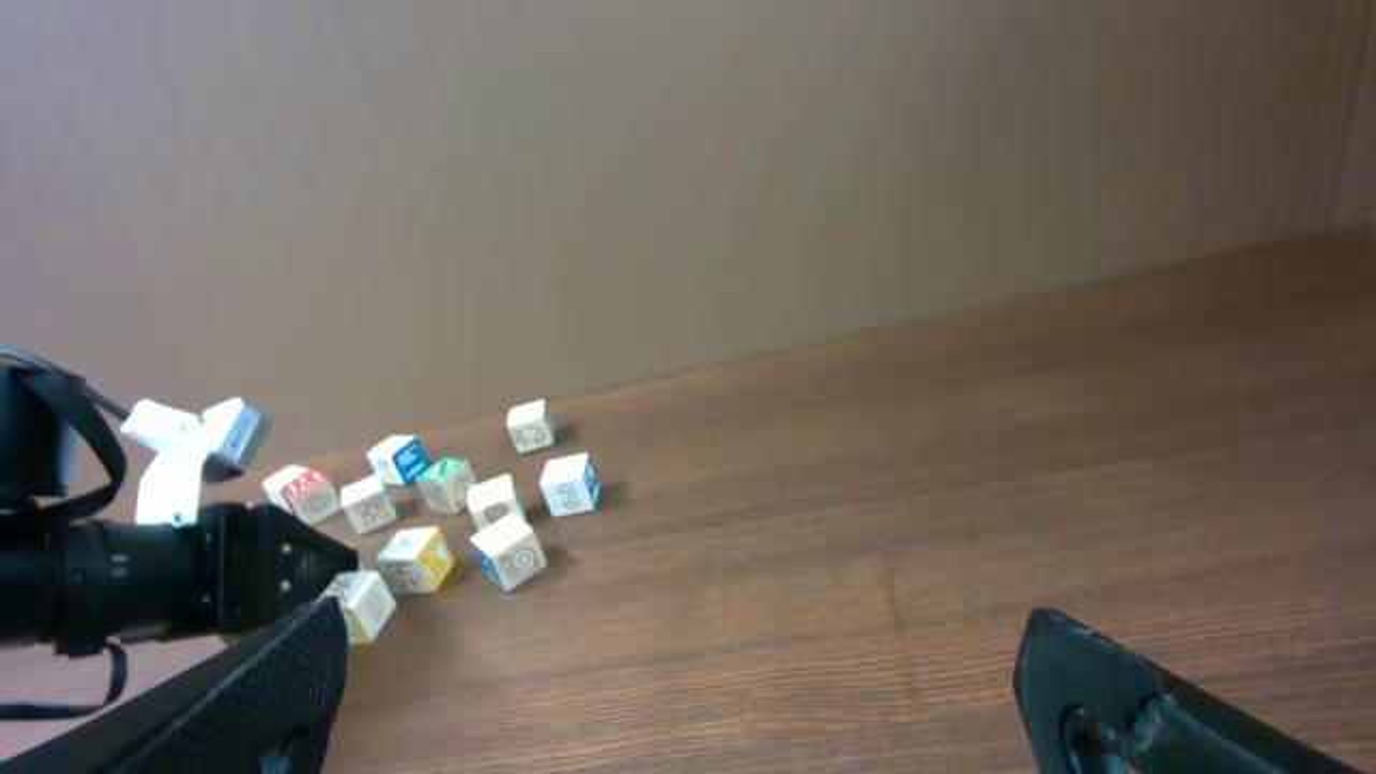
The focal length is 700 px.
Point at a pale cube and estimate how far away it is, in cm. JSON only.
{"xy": [360, 592], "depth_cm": 39.6}
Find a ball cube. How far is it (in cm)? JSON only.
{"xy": [570, 484], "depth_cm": 45.6}
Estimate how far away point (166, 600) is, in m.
0.33
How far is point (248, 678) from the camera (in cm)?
7.4
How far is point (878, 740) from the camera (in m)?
0.27
